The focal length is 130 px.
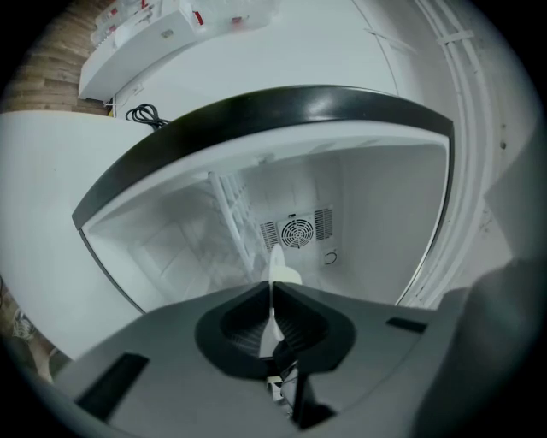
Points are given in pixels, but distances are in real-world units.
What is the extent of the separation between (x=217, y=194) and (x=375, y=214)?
0.256 metres

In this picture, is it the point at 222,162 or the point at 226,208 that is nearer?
the point at 222,162

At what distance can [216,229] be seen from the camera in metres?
0.297

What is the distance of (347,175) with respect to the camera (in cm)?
25.1

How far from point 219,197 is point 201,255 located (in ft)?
0.865

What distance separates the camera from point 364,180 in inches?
8.18

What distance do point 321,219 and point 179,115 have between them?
49.1 centimetres

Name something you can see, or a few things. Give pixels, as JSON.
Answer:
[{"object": "plate", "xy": [282, 273]}]

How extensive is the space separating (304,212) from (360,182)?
0.136 m

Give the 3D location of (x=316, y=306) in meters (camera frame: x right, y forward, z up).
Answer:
(0.025, 0.063, -0.050)

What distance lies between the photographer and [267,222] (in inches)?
11.84

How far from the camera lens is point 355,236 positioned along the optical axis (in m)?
0.279

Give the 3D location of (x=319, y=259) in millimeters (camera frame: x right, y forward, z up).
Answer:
(138, 363, -122)

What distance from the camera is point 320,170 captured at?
0.261 metres

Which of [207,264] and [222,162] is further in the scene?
[207,264]

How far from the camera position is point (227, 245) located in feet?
1.039

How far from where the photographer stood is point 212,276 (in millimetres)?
315

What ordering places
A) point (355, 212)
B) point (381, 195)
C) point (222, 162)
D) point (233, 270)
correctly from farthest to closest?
1. point (233, 270)
2. point (355, 212)
3. point (381, 195)
4. point (222, 162)
